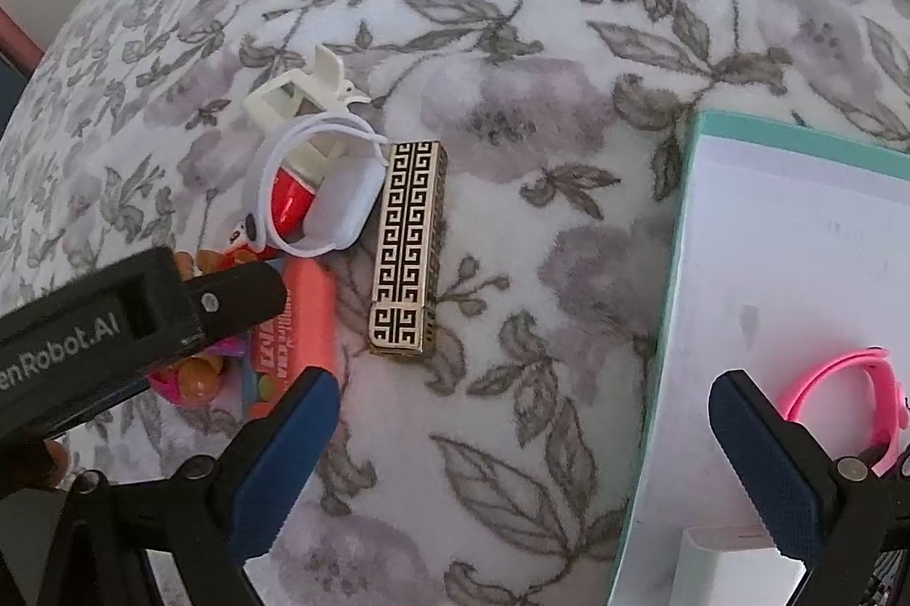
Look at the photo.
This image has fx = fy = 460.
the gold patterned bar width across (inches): 1
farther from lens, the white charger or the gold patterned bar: gold patterned bar
